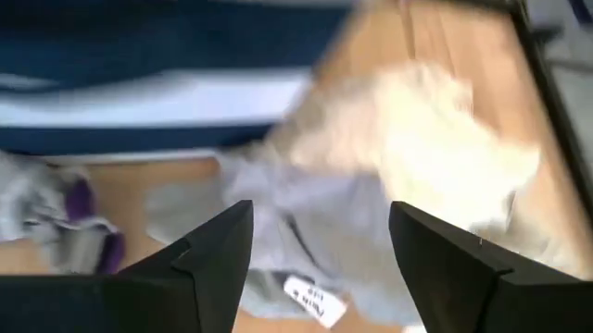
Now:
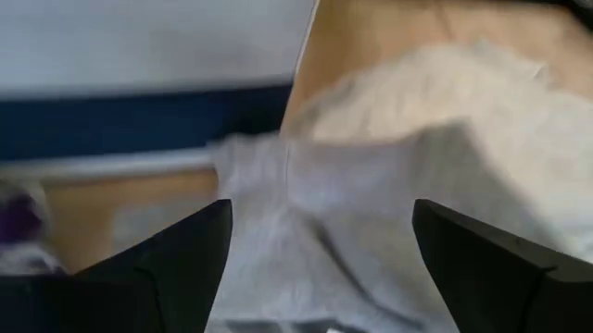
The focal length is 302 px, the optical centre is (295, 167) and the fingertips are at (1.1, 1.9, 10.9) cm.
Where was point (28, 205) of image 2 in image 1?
[85, 186]
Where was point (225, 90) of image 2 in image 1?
[228, 123]
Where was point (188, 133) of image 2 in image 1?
[197, 141]
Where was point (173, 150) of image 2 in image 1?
[184, 148]
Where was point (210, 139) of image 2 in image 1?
[214, 146]
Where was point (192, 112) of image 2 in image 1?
[203, 131]
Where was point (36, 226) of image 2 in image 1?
[94, 201]
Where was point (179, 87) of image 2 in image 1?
[198, 121]
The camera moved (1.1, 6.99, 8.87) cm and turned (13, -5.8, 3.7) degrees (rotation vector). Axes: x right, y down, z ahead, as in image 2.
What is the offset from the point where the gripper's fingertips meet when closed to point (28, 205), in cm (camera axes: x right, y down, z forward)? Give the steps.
Match in image 1: (85, 186)
Lens distortion: small
Corrected for the turn = (85, 186) rotated by (-13, 5.8, -3.7) degrees = (123, 266)
Shift in x = 123 - 28 = 95 px
Pixels from centre = 123 - 295 = -172 px
Depth = (focal length * move right - pixels from centre * move ahead) / shift = (302 * 1.1 - (-172) * 8.87) / 95 = (332.2 - (-1525.64)) / 95 = 1857.84 / 95 = 19.6 cm
Right of the camera ~ -17.6 cm
Down from the camera ~ 2.5 cm
Offset = (right, down, depth) - fingertips = (-17.6, 2.5, 19.6) - (1.1, 1.9, 10.9) = (-18.7, 0.6, 8.7) cm
Would the fingertips close on that exact spot? no
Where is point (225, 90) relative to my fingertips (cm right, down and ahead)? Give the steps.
Match in image 1: (228, 123)
Lens distortion: small
Corrected for the turn = (228, 123) rotated by (-13, 5.8, -3.7) degrees = (259, 195)
Shift in y = 195 - 90 = 105 px
Pixels from centre = 195 - 167 = 28 px
Depth = (focal length * move down - pixels from centre * move ahead) / shift = (302 * 6.99 - 28 * 8.87) / 105 = (2110.98 - 248.36) / 105 = 1862.62 / 105 = 17.7 cm
Right of the camera = (x - centre x) * depth / focal length = (225 - 295) * 17.7 / 302 = -4.1 cm
Down from the camera = (y - centre y) * depth / focal length = (90 - 167) * 17.7 / 302 = -4.5 cm
Offset = (right, down, depth) - fingertips = (-4.1, -4.5, 17.7) - (1.1, 1.9, 10.9) = (-5.2, -6.4, 6.8) cm
Would the fingertips close on that exact spot? no
